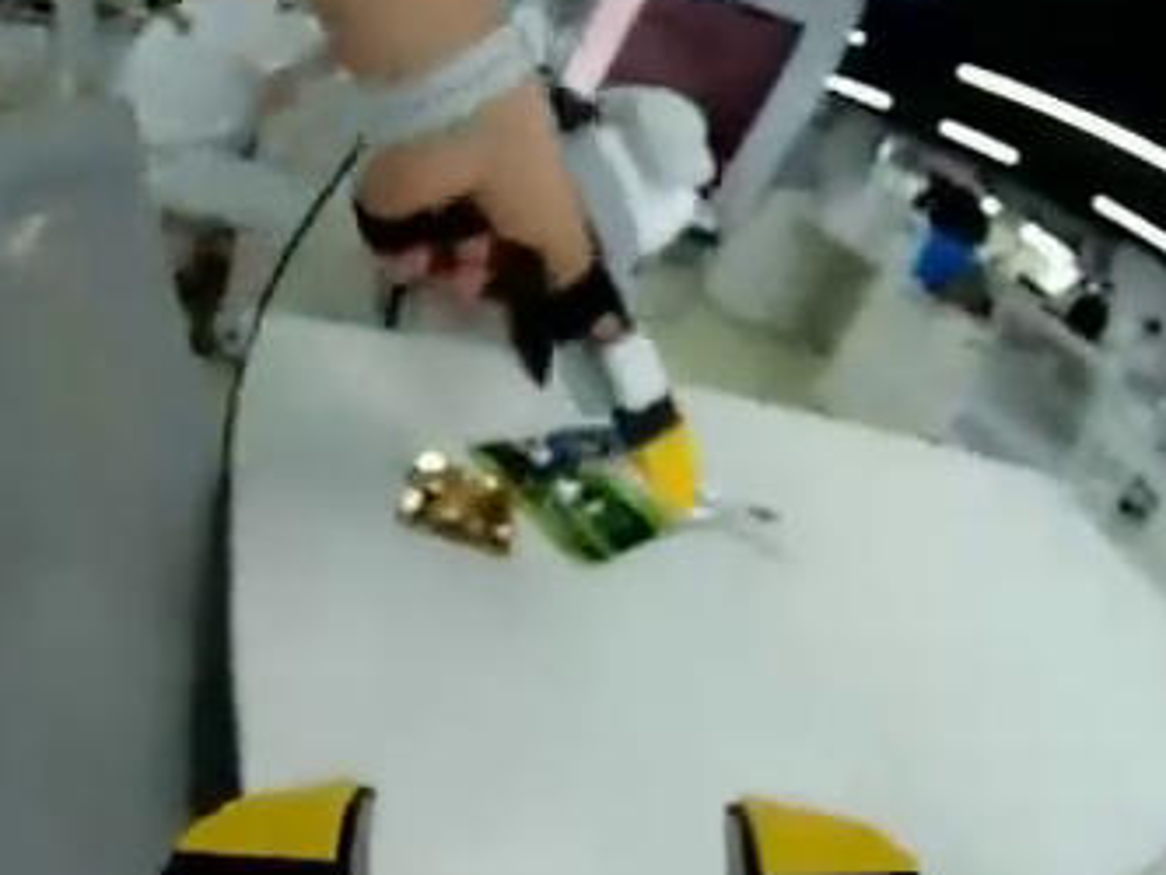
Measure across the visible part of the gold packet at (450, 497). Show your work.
Physical size ~ 5.9 cm
Opposite edges: (407, 485), (511, 515)
Size in pixels = sqrt((511 - 407)**2 + (515 - 485)**2) = 108 px
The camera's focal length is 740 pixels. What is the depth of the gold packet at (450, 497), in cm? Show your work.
Distance from the camera = focal length * physical size / size in pixels = 740 * 5.9 / 108 = 40.4 cm
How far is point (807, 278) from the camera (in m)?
3.40
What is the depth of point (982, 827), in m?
0.32
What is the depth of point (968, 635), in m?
0.49
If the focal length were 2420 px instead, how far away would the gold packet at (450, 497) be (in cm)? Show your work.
Distance from the camera = focal length * physical size / size in pixels = 2420 * 5.9 / 108 = 132.2 cm
